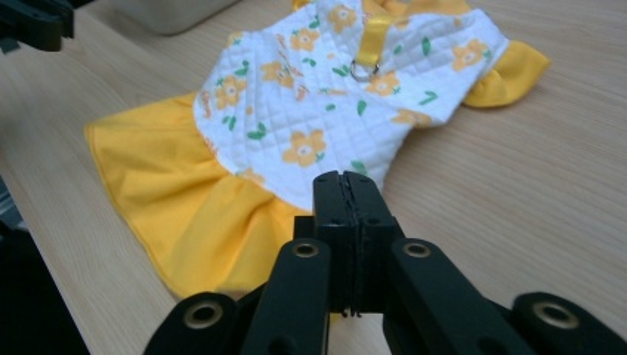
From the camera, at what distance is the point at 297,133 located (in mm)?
219

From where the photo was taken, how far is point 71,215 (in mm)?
229

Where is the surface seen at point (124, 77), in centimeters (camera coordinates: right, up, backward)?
(-19.5, 10.3, -33.1)

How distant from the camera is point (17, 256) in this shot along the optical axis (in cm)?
27.9

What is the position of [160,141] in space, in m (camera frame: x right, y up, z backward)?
(-0.109, 0.026, -0.230)

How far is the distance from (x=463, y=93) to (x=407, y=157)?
0.062 meters

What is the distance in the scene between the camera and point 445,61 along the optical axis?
24.8 cm

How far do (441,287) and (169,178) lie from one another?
199mm

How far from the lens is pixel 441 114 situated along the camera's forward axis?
0.217 meters

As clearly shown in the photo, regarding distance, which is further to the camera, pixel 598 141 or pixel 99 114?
pixel 99 114

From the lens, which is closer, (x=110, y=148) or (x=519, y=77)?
(x=110, y=148)

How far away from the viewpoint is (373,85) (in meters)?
0.261

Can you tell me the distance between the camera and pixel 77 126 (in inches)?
11.50

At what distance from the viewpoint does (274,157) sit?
0.214 m

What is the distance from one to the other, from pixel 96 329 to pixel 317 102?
7.56 inches

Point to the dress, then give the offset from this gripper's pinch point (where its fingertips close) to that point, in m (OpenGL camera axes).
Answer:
[333, 95], offset (0.006, 0.066, -0.122)

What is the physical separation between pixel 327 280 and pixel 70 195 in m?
0.259

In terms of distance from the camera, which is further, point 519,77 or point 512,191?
point 519,77
